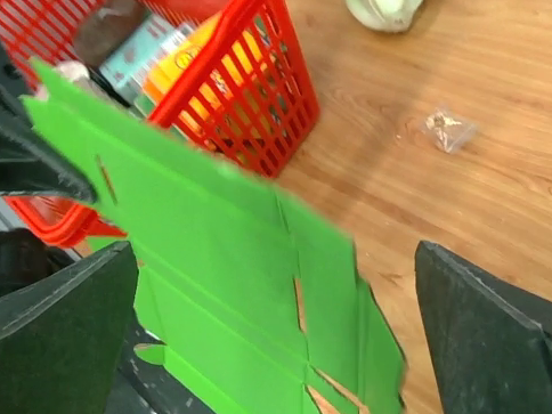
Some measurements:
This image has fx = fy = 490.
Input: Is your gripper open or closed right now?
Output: My gripper is open, with a wide gap between its two fingers.
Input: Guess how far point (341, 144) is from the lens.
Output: Its depth is about 59.3 centimetres.
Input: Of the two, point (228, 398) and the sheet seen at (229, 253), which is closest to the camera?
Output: The sheet seen at (229, 253) is nearer.
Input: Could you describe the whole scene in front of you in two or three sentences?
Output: A bright green, creased sheet-like piece with slits and flaps is held up in front of a wooden surface. Behind it is a red plastic basket filled with assorted items, and a small clear packet and a pale rounded object lie on the wood. Dark fingers show at the left and right edges of the view.
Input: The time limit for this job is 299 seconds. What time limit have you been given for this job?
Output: The time limit is 299 seconds.
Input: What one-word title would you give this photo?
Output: Folding
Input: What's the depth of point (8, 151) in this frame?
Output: About 26.4 centimetres.
